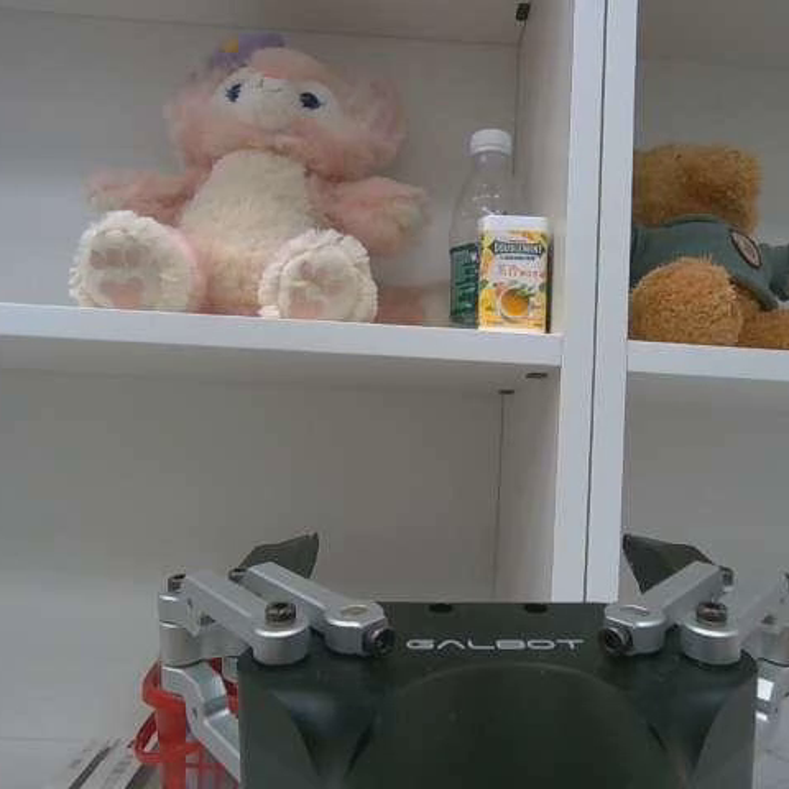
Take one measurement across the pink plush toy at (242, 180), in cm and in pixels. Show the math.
True size ≈ 22.0 cm
Edge pixels: (130, 174), (422, 190)
Size in the image = √((422 − 130)² + (190 − 174)²) = 292 px
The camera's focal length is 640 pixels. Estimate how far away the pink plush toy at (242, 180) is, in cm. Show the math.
Distance from the camera = focal length × true size ÷ size in the image = 640 × 22.0 ÷ 292 = 48.2 cm
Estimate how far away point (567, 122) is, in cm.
38.3
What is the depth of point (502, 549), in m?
0.562
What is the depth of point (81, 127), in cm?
59.9
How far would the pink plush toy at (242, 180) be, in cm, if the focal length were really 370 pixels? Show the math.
Distance from the camera = focal length × true size ÷ size in the image = 370 × 22.0 ÷ 292 = 27.9 cm
